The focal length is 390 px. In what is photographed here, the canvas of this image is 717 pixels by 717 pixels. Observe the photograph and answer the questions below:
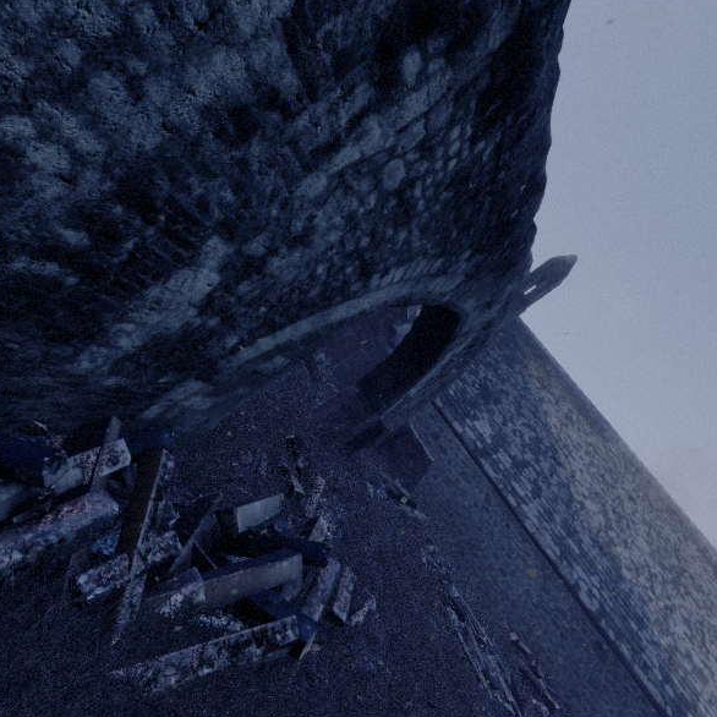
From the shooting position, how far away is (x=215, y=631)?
2663mm

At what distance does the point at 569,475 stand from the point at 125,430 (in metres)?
17.0

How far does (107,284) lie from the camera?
1.80 m

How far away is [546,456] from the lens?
15.9m

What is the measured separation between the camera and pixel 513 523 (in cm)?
1370

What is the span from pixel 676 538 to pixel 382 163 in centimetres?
2193

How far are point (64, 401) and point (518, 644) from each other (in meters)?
13.8

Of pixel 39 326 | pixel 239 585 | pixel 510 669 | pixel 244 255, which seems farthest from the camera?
pixel 510 669

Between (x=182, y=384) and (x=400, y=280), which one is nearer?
(x=182, y=384)

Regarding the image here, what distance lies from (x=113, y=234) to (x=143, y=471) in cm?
195

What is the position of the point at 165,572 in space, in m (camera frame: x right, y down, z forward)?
(-1.44, 1.60, 2.84)

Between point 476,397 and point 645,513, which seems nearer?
point 476,397

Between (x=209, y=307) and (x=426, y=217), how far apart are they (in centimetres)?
176

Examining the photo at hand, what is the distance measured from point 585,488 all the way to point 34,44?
18.9m

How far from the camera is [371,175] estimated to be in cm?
239

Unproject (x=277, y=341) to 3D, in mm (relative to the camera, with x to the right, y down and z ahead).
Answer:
(-695, -137, 3322)

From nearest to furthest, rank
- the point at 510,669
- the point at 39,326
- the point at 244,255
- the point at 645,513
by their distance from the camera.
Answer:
the point at 39,326 → the point at 244,255 → the point at 510,669 → the point at 645,513

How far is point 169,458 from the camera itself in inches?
118

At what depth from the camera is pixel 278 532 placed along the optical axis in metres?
4.23

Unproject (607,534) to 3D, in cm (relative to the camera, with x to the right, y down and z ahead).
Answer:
(946, 670, 1504)

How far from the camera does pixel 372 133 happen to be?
205 centimetres

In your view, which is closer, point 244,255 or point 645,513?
point 244,255

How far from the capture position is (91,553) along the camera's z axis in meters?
2.57
